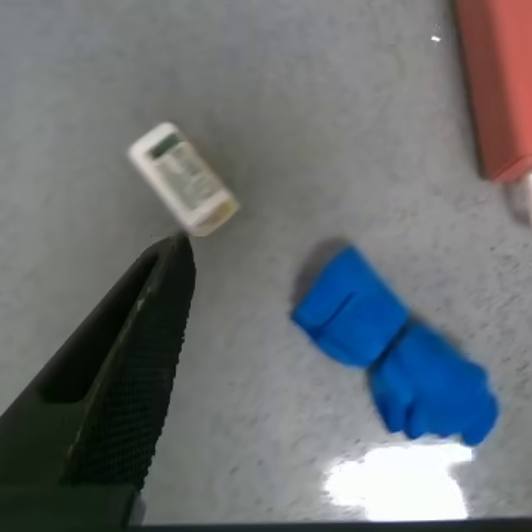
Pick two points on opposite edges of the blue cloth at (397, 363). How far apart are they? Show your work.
True size: about 16.6 cm
Opposite edges: (313, 285), (481, 441)
Apparent size = sqrt((481 - 313)^2 + (441 - 285)^2) = 229 px
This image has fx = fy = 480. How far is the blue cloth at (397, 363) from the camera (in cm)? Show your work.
Distance from the camera = focal length * true size / apparent size = 480 * 16.6 / 229 = 34.8 cm
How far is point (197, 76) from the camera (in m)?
0.41
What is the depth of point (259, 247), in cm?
39.7
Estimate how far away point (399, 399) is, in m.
0.35
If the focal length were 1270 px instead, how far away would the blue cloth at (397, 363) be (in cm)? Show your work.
Distance from the camera = focal length * true size / apparent size = 1270 * 16.6 / 229 = 92.1 cm
